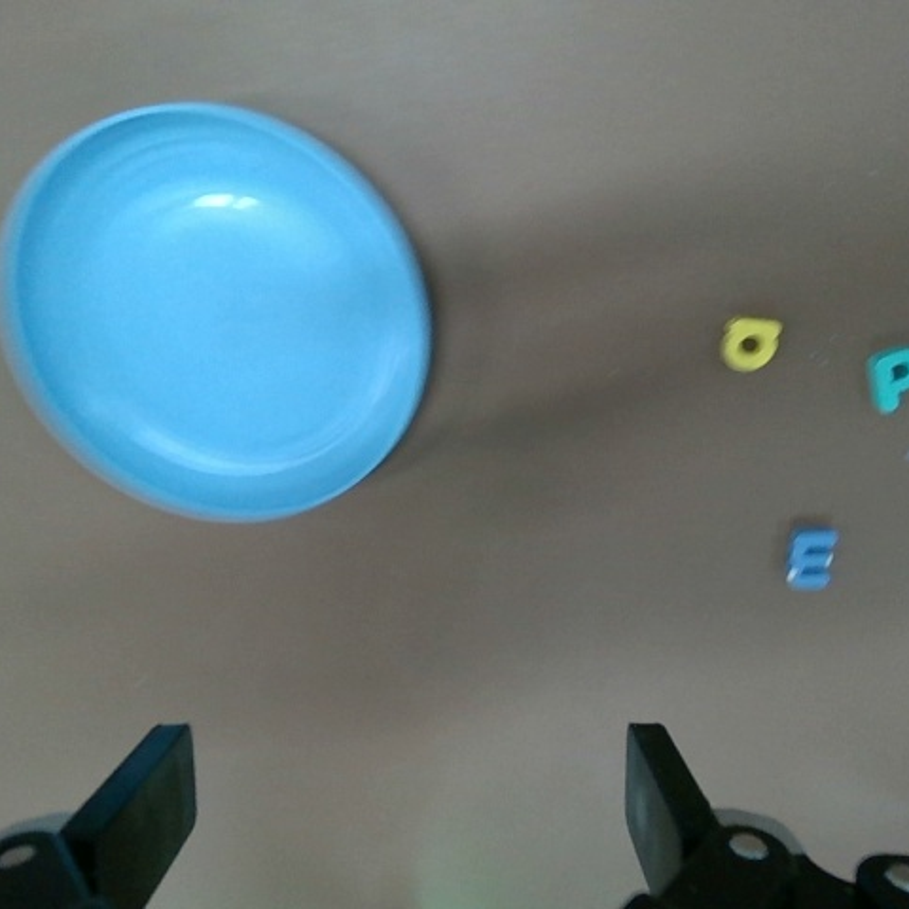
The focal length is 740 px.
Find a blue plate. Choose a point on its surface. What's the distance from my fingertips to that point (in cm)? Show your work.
Where the fingertips would meet: at (412, 740), depth ≈ 16.4 cm
Blue plate: at (214, 326), depth ≈ 36.4 cm
Forward = object depth − fingertip depth = 36.4 − 16.4 = 20.0 cm
Right of the fingertips ≈ -11.1 cm
Down from the fingertips ≈ -13.0 cm
Total distance = √(forward² + right² + down²) = √(20.0² + (-11.1)² + (-13.0)²) = 26.3 cm
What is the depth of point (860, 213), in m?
0.347
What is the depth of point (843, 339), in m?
0.372
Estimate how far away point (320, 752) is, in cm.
48.8
